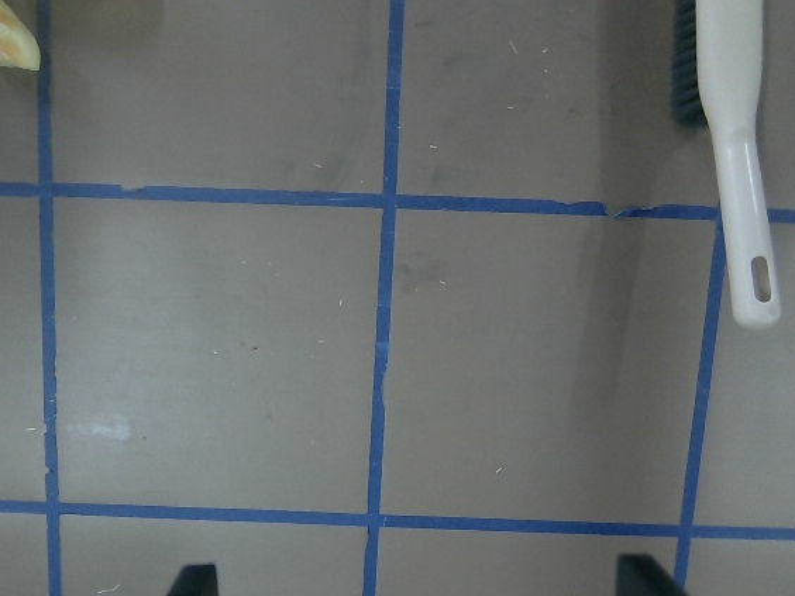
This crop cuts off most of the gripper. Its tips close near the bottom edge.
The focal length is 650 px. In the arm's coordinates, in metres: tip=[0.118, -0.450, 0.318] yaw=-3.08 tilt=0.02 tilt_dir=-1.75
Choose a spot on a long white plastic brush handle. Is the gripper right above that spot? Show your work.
Long white plastic brush handle: at (729, 23)
Going straight down, the gripper lands at: (381, 381)
Error right in the image ≈ 0.212 m
Error up in the image ≈ 0.223 m
Image right, in the arm's axes = (cos(yaw), sin(yaw)) = (cos(-3.08), sin(-3.08)) = (-0.998, -0.062)
Image up, in the arm's axes = (-sin(yaw), cos(yaw)) = (0.062, -0.998)
Move = error right × image right + error up × image up = 0.212 × (-0.998, -0.062) + 0.223 × (0.062, -0.998) = (-0.198, -0.236) m
Goal = tip + move = (0.118, -0.450) + (-0.198, -0.236) = (-0.080, -0.686) m
Distance to move = √((-0.198)² + (-0.236)²) = 0.308 m
Lined up (within 0.02 m)? 0.308 ≥ 0.02, so no
